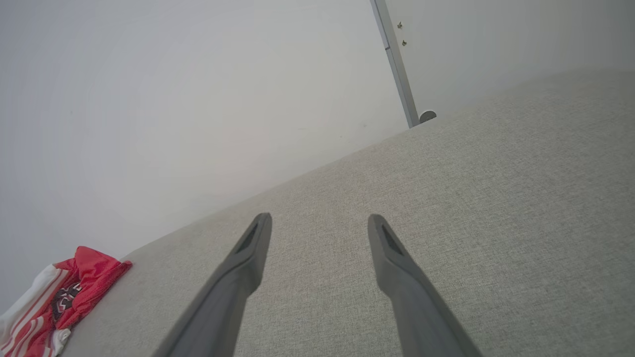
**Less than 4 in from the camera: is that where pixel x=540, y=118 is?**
No.

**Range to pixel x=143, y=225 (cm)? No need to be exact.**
Close to 79 cm.

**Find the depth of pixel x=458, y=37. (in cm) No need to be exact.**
Looks like 55 cm.

